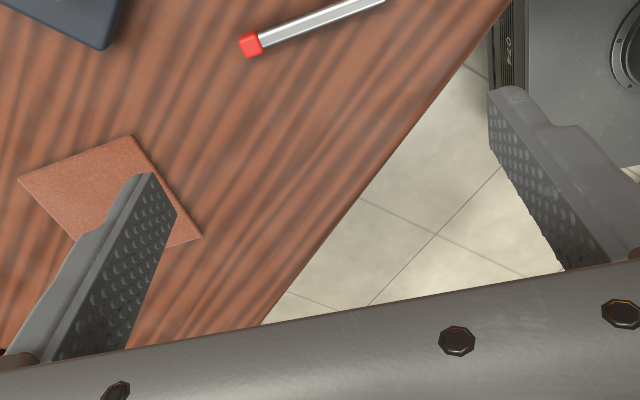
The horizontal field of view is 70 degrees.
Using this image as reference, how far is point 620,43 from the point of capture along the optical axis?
746 mm

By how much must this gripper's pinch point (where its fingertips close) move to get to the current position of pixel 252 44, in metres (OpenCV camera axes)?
(-0.043, -0.087, 0.143)

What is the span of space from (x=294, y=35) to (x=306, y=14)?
1.5 cm

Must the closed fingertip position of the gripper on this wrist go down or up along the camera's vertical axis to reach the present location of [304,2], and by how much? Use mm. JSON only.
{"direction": "up", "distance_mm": 113}

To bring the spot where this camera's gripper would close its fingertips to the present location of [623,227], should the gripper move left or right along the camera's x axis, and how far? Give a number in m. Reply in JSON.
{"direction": "right", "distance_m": 0.056}

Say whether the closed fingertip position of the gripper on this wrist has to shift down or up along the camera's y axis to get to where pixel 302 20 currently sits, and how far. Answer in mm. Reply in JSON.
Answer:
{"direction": "up", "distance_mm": 100}

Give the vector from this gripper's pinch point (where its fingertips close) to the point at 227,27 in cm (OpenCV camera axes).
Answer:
(-6.1, -10.1, 15.0)

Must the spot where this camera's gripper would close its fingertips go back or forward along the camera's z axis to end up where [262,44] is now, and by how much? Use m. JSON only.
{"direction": "forward", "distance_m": 0.145}

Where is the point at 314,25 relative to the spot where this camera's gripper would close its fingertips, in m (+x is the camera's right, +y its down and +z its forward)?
(-0.003, -0.097, 0.138)

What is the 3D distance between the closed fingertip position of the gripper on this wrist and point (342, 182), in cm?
22.6

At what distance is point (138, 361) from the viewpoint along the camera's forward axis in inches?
2.85

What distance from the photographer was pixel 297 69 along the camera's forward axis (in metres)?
0.322

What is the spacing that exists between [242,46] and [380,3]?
0.301 ft

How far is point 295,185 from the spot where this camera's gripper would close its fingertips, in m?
0.227

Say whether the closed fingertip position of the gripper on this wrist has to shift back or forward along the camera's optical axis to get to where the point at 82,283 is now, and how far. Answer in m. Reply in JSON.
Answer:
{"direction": "back", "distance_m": 0.038}

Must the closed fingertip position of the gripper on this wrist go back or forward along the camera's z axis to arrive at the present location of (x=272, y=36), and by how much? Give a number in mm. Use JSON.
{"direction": "forward", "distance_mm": 142}

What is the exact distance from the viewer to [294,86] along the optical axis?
32.9cm

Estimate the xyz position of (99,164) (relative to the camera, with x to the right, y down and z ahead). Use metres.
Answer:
(-0.174, -0.028, 0.361)

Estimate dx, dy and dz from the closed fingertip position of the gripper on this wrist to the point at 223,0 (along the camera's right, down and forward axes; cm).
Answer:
(-6.1, -11.4, 14.0)
